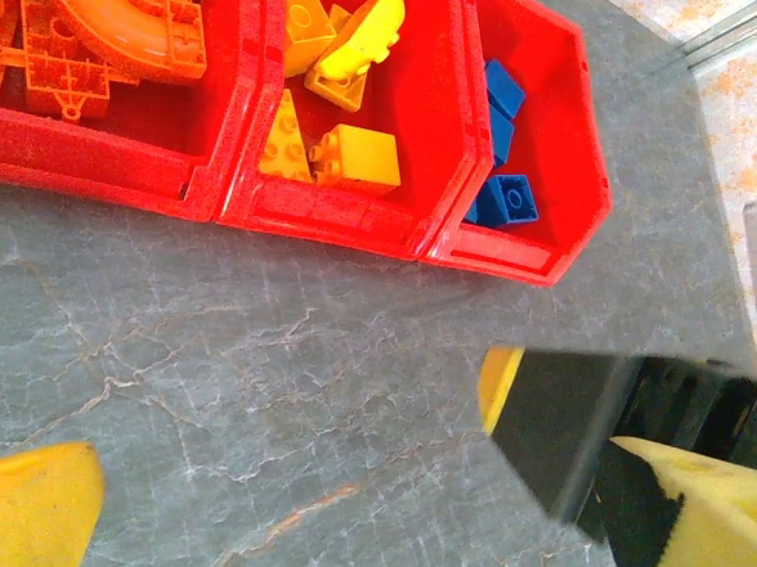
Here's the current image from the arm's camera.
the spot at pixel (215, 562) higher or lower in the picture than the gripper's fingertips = Lower.
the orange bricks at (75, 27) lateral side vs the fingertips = Left.
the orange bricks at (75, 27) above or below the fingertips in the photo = Above.
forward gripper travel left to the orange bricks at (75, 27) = 16.6 cm.
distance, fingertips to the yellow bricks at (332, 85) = 25.1 cm.
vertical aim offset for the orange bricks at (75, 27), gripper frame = 7.5 cm up.
